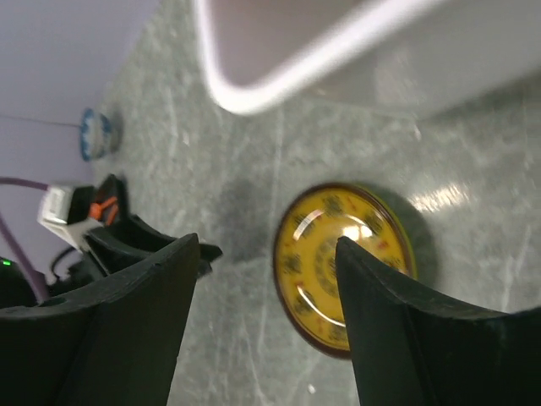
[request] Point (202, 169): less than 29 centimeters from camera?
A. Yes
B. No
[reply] B
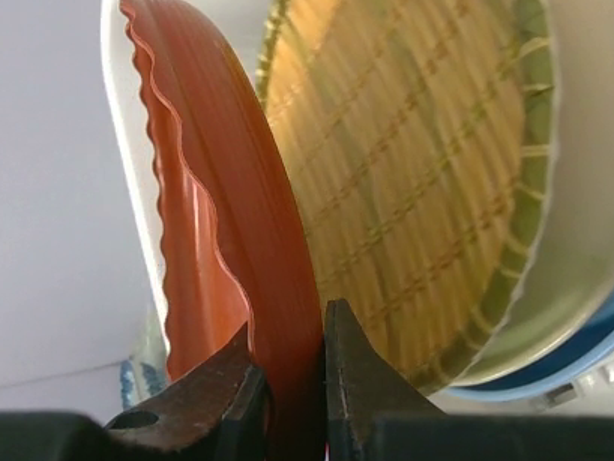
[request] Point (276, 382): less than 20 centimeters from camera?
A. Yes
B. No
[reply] A
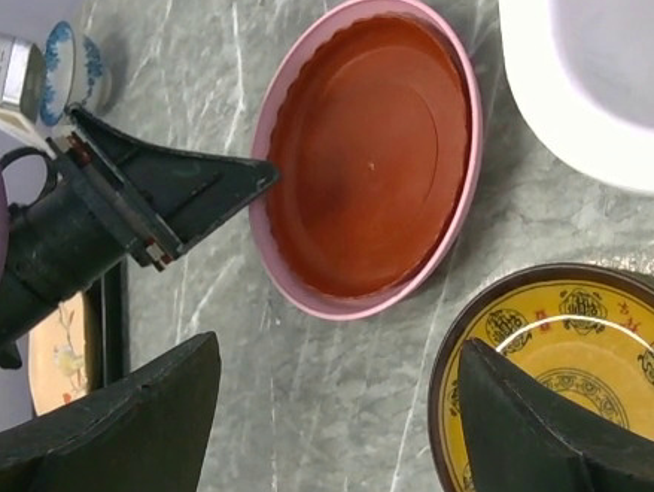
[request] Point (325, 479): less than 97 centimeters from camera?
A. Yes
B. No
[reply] A
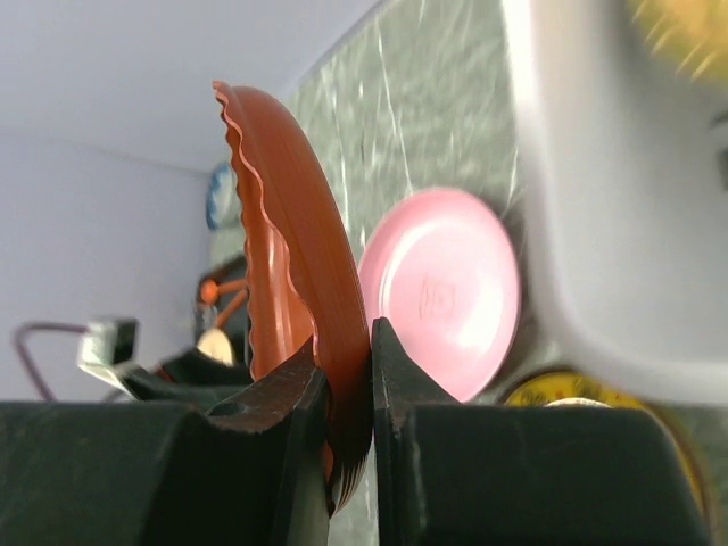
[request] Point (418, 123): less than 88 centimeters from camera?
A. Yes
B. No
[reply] A
